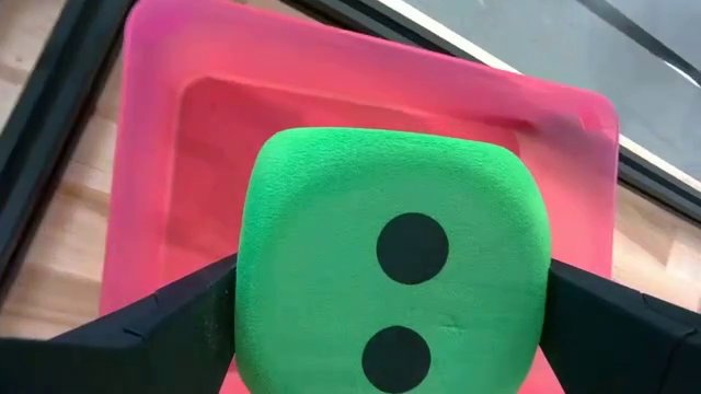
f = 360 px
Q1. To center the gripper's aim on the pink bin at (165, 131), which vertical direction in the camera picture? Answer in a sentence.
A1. Shift up.

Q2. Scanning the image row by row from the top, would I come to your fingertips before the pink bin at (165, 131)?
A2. No.

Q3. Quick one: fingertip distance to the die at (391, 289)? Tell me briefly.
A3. roughly 30 mm

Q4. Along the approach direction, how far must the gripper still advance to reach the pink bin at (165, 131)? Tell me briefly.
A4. About 94 mm along the axis.

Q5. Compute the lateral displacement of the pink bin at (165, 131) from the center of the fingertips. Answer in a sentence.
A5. My estimate is 111 mm to the left.

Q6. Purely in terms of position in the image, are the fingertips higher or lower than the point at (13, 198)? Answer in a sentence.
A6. The fingertips are lower in the image.

